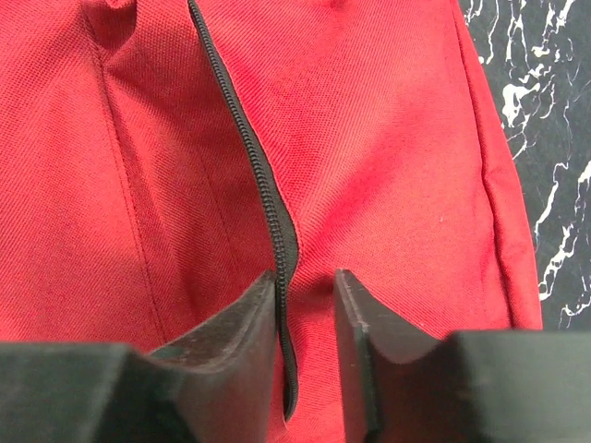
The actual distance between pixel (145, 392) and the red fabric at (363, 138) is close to 6 inches.
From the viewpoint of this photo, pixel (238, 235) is 8 inches away.
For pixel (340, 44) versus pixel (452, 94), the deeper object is pixel (452, 94).
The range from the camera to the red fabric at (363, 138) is 7 inches.
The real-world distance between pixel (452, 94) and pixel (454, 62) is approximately 1 inch.
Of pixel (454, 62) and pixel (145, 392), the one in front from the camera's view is pixel (145, 392).
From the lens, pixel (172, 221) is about 7 inches away.
